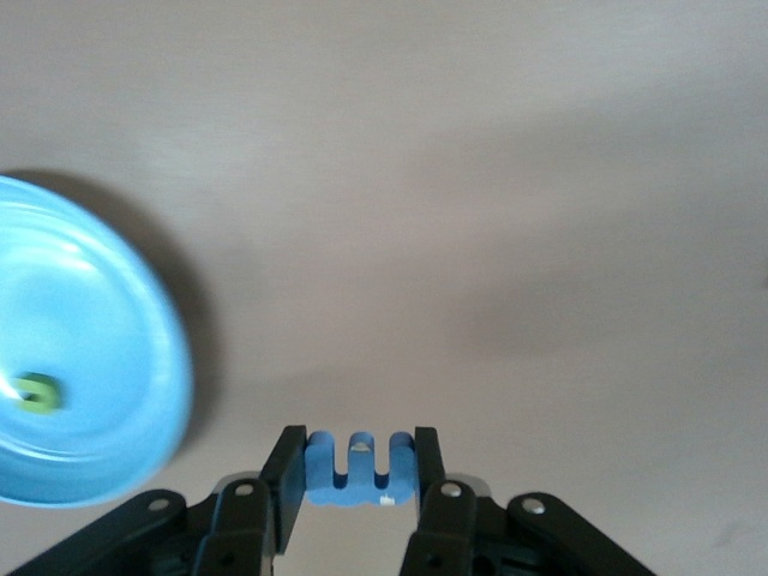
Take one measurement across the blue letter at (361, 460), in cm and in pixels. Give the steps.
Actual size: about 2.3 cm
Edge pixels: (361, 431), (361, 504)
Size in pixels = 504 - 431 = 73 px
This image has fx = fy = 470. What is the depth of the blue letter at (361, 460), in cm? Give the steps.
Depth = focal length * actual size / size in pixels = 470 * 2.3 / 73 = 14.8 cm
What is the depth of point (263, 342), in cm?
27.0
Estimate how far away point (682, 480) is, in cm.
28.4
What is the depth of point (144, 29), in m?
0.226
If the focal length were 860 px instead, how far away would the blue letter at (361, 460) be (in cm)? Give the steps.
Depth = focal length * actual size / size in pixels = 860 * 2.3 / 73 = 27.1 cm
